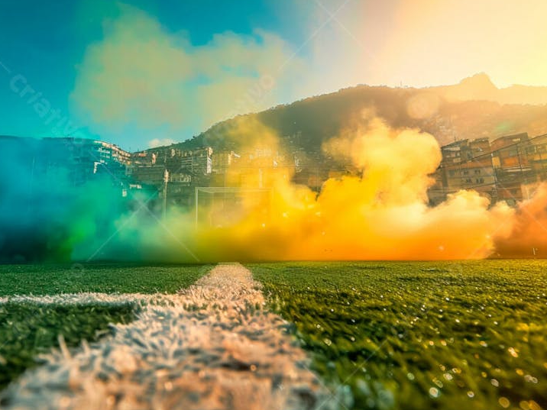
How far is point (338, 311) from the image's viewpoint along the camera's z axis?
1.87m

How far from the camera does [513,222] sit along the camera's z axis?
14174mm

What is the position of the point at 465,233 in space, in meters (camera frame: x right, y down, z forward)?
(8.04, 1.20, 13.89)

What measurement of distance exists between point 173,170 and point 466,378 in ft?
86.8

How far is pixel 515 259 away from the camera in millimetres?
10080

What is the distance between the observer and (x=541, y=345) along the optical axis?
128 centimetres

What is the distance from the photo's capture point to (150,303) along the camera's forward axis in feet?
5.78

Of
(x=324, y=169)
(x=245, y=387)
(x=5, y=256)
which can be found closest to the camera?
(x=245, y=387)

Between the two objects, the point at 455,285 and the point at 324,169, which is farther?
the point at 324,169

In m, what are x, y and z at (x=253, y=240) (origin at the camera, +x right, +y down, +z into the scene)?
(-1.00, 1.62, 13.51)

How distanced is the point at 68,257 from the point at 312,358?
1222 centimetres

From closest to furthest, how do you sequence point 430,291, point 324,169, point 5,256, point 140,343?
point 140,343, point 430,291, point 5,256, point 324,169

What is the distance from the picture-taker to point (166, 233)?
1380 cm

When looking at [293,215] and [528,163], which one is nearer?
[293,215]

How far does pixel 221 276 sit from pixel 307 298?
2.08 meters

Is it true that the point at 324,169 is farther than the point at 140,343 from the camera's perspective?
Yes

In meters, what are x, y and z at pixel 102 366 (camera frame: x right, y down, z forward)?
(-0.44, 0.41, 0.72)

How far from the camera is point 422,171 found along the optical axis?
19.2m

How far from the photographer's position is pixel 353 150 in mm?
26916

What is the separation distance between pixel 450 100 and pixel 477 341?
88.6 meters

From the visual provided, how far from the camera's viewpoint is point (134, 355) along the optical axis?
2.69 ft

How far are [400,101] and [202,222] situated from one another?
210ft

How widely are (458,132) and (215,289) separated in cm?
7011
